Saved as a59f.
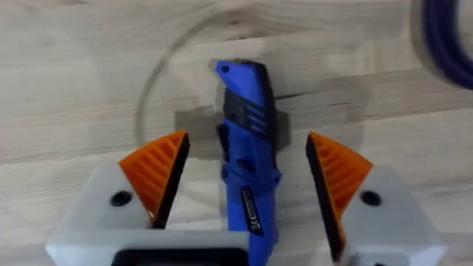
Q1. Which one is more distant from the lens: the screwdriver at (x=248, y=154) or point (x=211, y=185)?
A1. point (x=211, y=185)

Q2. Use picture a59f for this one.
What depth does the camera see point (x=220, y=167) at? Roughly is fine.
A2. Its depth is about 27 centimeters.

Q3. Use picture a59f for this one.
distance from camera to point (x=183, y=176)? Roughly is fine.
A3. That's 28 centimeters.

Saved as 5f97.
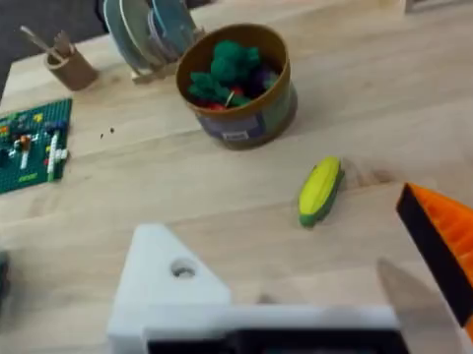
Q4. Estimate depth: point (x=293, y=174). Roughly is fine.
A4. Approximately 45 centimeters.

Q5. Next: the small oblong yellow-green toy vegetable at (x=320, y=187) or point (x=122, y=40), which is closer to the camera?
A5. That's the small oblong yellow-green toy vegetable at (x=320, y=187).

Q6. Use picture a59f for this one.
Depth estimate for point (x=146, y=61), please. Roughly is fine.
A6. I'd estimate 25 centimeters.

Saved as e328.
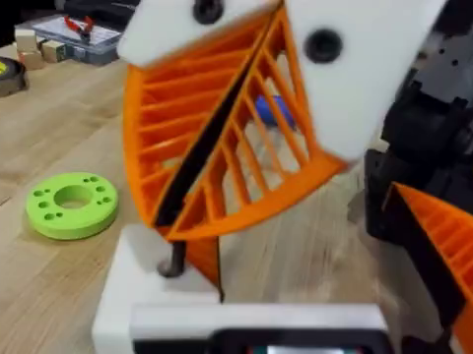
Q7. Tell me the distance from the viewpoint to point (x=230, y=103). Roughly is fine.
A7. Estimated at 14 centimeters.

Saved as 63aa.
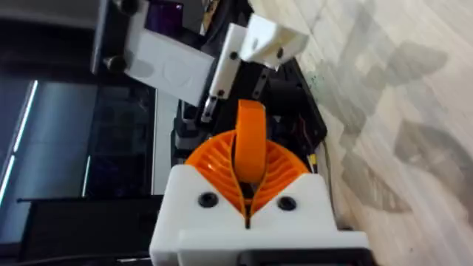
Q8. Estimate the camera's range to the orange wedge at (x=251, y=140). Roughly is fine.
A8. Roughly 18 centimeters from the viewpoint.

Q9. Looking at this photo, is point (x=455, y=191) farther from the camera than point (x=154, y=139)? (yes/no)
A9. No.

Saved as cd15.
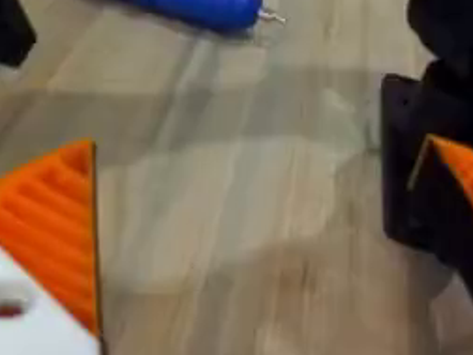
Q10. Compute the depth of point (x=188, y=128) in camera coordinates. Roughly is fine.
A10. Looks like 48 centimeters.

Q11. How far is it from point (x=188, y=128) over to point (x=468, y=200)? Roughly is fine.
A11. My estimate is 31 centimeters.

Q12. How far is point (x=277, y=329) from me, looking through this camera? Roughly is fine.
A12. Roughly 37 centimeters from the viewpoint.

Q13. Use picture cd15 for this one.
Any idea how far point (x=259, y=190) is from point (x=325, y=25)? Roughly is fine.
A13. I get 27 centimeters.

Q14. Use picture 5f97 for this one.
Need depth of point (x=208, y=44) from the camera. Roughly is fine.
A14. 47 centimeters, roughly.

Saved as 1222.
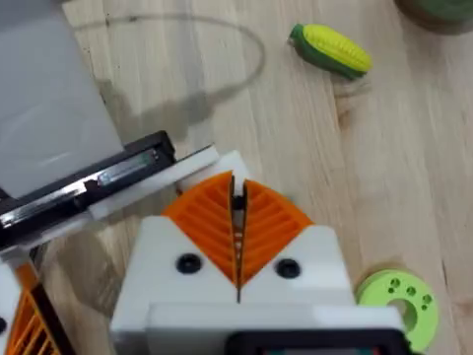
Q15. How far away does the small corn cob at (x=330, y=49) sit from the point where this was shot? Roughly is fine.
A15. 36 centimeters.

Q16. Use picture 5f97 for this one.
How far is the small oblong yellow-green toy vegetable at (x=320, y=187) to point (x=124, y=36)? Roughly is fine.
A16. Around 35 centimeters, point to point.

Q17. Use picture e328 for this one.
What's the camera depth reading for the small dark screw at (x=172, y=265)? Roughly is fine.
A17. About 10 centimeters.

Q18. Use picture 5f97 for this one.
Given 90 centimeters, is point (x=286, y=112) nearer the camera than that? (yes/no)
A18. Yes.

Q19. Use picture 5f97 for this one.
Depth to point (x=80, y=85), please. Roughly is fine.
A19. Roughly 62 centimeters from the viewpoint.

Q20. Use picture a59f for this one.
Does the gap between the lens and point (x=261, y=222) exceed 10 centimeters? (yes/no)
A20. Yes.

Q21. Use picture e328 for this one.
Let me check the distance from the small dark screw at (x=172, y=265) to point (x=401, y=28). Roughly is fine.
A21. approx 10 centimeters

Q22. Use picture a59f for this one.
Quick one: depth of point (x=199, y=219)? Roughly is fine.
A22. Close to 29 centimeters.

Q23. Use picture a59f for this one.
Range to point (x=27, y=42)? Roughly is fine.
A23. Roughly 24 centimeters.

